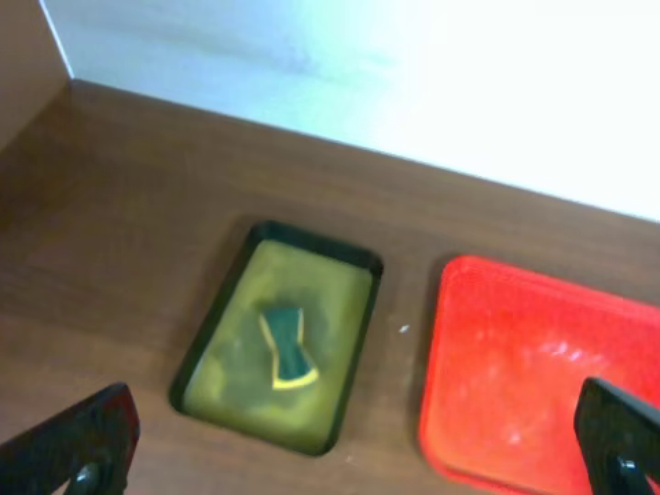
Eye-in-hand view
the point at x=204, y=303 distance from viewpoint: 58.0 centimeters.
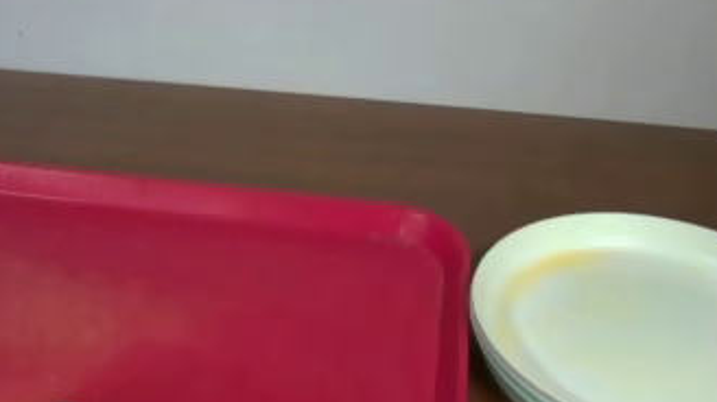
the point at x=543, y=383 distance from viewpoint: 32.9 centimeters.
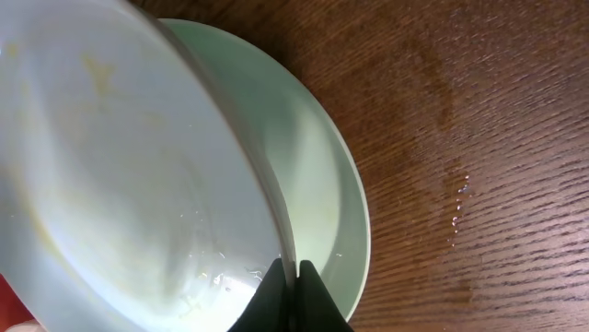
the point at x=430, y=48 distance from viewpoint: 11.6 centimeters.
